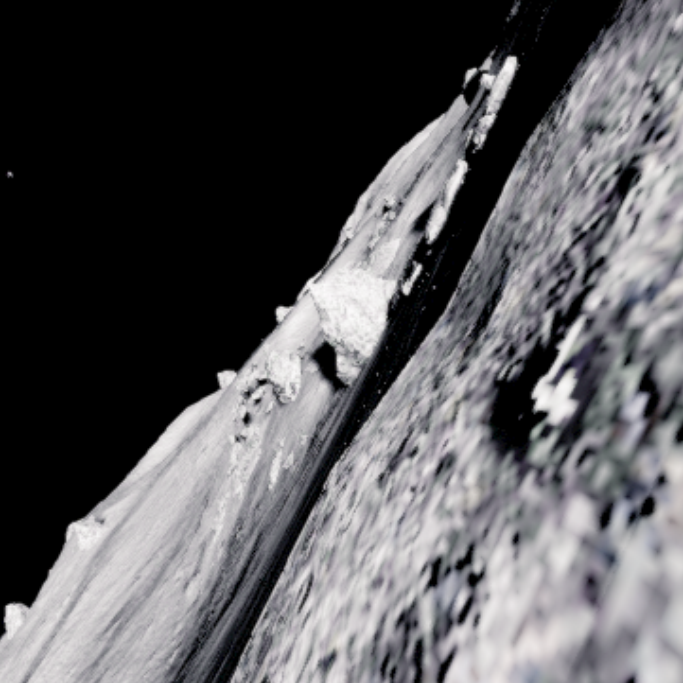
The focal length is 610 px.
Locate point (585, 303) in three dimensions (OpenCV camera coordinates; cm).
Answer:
(38, -6, 92)

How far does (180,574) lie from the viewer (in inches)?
1249

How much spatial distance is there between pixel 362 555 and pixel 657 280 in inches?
29.6

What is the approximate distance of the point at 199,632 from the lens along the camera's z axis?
78.0 ft

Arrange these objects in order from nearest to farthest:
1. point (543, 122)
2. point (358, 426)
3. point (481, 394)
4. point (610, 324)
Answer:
point (610, 324) < point (481, 394) < point (543, 122) < point (358, 426)

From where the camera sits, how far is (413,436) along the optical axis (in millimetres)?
1310

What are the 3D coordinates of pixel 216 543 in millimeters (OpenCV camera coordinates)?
(-5749, 9287, 29033)

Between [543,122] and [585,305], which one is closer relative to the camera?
[585,305]

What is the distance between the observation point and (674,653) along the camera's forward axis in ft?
1.66

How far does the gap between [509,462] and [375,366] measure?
12.8m

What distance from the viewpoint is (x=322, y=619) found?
4.08ft

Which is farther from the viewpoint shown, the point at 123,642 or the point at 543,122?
the point at 123,642

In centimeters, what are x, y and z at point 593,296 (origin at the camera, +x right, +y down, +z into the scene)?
(38, -7, 91)

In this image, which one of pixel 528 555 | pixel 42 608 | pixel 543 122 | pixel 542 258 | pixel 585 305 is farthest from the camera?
pixel 42 608

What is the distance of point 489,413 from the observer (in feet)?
3.37

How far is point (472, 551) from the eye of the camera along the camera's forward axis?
0.85 m

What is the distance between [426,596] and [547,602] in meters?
0.27

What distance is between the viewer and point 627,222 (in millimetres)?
925

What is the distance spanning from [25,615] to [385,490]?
8361 cm

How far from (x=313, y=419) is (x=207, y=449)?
29.1 meters

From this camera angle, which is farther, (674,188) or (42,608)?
(42,608)

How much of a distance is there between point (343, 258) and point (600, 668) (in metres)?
42.5

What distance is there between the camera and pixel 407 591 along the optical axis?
97 centimetres
